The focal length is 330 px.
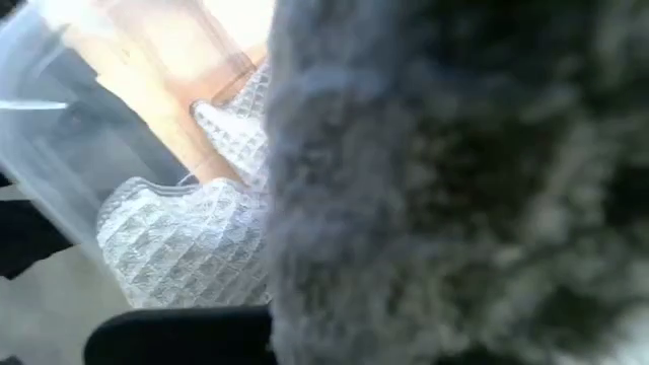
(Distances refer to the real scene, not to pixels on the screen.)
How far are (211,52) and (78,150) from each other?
133 mm

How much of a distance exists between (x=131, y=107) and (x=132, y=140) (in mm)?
25

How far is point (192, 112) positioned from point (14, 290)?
54.40 inches

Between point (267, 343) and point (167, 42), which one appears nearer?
point (267, 343)

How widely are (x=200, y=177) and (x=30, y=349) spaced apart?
1450 millimetres

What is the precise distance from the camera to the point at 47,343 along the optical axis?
1162 millimetres

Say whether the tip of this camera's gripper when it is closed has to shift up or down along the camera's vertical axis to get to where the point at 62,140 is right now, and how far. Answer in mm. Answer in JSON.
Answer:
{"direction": "up", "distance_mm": 52}

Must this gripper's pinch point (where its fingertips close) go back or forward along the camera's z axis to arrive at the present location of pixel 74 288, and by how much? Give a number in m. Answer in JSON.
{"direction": "forward", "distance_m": 1.006}

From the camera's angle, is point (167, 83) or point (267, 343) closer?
point (267, 343)

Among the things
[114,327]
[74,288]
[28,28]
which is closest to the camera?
[114,327]

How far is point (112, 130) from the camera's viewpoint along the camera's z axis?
252 millimetres

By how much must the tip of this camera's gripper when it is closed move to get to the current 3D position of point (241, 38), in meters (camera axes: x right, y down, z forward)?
(-0.074, -0.123, 0.127)

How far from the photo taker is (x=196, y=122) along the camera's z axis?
0.251 metres

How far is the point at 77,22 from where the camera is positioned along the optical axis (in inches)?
9.05

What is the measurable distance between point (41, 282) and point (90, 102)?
1.255 m

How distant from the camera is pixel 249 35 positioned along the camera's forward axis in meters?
0.236

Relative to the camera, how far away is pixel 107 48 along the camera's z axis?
0.235m

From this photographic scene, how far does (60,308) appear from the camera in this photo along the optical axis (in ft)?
3.721

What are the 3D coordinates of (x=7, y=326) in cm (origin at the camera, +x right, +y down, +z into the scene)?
(-113.2, 50.3, 114.8)

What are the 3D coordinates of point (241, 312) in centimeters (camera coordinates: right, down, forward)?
(-1.0, 1.4, 3.5)

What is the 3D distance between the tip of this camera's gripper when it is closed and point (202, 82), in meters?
0.195

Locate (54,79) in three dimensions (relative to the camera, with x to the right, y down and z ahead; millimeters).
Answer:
(-204, -77, 240)

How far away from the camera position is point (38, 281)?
1.115m

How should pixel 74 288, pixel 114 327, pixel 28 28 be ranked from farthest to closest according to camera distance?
pixel 74 288, pixel 28 28, pixel 114 327

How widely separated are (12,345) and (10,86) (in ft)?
4.705

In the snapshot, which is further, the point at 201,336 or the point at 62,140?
the point at 62,140

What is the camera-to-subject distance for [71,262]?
1.093 metres
